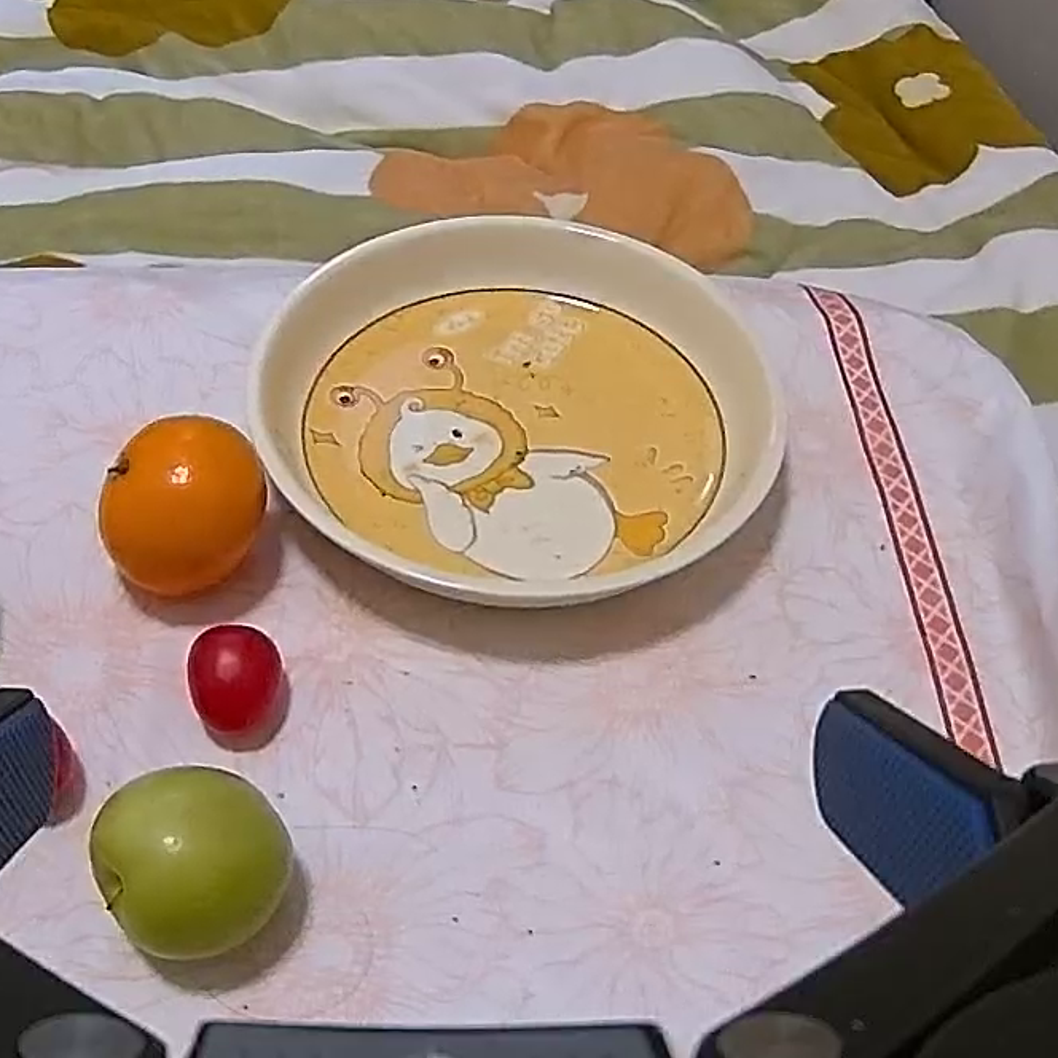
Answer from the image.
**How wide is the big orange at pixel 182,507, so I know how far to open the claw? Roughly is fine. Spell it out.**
six centimetres

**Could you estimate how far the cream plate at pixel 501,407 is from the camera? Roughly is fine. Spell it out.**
forty-seven centimetres

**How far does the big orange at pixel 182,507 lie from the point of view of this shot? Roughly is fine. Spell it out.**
thirty-eight centimetres

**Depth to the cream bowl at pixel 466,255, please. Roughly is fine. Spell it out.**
fifty-one centimetres

